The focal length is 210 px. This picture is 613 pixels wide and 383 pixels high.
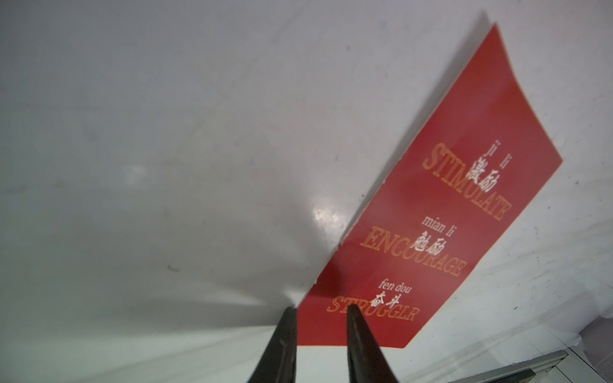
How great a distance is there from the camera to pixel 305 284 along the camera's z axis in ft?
0.285

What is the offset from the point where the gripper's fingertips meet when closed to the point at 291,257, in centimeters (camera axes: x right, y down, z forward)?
(-0.9, -2.8, -1.8)

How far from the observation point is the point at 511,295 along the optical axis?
0.179 m

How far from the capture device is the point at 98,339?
0.067 metres

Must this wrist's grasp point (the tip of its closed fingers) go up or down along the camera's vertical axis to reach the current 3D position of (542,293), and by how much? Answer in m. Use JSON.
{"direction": "down", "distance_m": 0.042}

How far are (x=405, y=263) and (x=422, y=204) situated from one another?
0.031 meters

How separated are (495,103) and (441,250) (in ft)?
0.217

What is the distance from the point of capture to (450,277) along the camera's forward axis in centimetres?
12.6

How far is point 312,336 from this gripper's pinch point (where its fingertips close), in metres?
0.019

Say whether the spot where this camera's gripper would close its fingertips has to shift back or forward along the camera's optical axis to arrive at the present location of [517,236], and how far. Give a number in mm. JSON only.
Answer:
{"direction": "forward", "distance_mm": 34}

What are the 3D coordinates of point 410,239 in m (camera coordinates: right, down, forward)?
(0.042, 0.020, 0.095)

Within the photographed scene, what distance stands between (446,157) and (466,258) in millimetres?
73

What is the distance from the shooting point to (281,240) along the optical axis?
7.3 centimetres

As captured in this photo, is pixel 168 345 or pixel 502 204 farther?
pixel 502 204

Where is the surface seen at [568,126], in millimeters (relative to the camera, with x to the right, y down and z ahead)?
(112, -27, 95)

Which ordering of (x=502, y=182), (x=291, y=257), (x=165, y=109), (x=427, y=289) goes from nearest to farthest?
(x=165, y=109)
(x=291, y=257)
(x=502, y=182)
(x=427, y=289)

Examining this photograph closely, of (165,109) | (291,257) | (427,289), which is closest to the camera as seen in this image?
(165,109)

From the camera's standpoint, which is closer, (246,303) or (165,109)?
(165,109)

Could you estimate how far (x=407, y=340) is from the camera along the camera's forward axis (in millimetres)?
149

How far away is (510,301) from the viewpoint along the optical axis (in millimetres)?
188

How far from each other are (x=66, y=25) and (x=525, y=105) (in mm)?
128

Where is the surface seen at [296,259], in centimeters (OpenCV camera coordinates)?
(-0.7, 2.3, 7.9)

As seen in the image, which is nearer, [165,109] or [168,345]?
[165,109]

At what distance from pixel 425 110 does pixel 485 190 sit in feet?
0.185

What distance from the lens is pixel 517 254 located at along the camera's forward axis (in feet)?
0.468

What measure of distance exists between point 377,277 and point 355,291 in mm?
12

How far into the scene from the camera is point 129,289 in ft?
0.206
